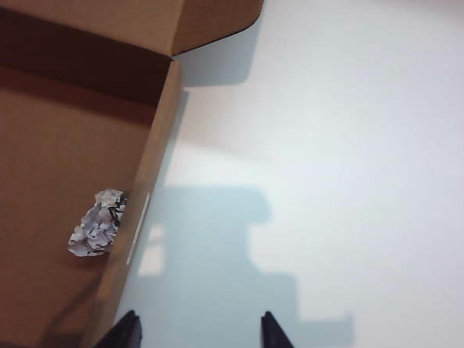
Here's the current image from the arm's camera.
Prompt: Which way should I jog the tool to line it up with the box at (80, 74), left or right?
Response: Should be left.

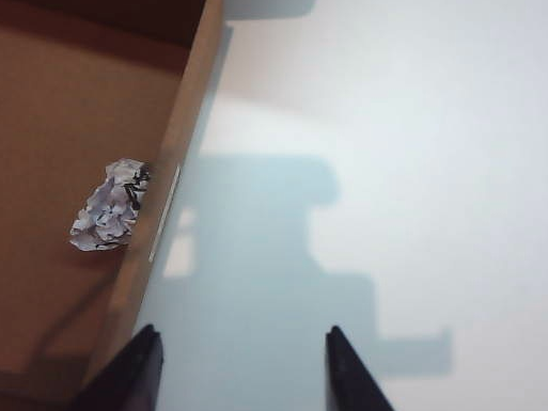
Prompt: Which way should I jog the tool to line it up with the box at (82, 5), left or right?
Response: Should be left.

